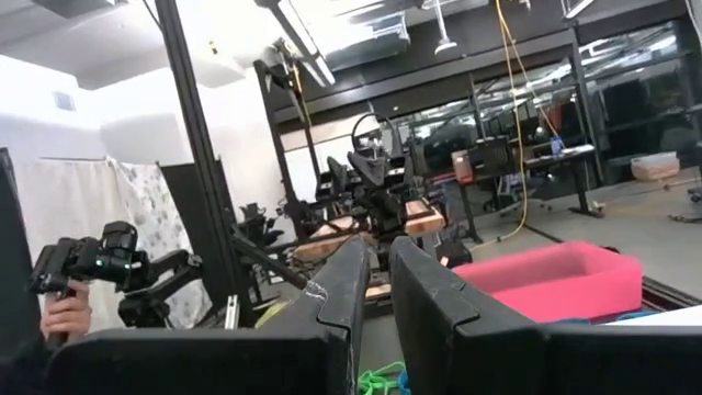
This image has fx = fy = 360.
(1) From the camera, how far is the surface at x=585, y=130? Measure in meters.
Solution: about 4.147 m
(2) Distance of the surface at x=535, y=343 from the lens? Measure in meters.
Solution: about 0.039 m
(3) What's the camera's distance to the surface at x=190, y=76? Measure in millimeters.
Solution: about 790 mm
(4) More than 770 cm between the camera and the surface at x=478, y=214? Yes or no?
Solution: no
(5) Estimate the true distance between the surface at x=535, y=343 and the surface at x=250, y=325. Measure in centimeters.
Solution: about 84.4 cm
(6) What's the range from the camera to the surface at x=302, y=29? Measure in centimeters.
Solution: about 302.9 cm
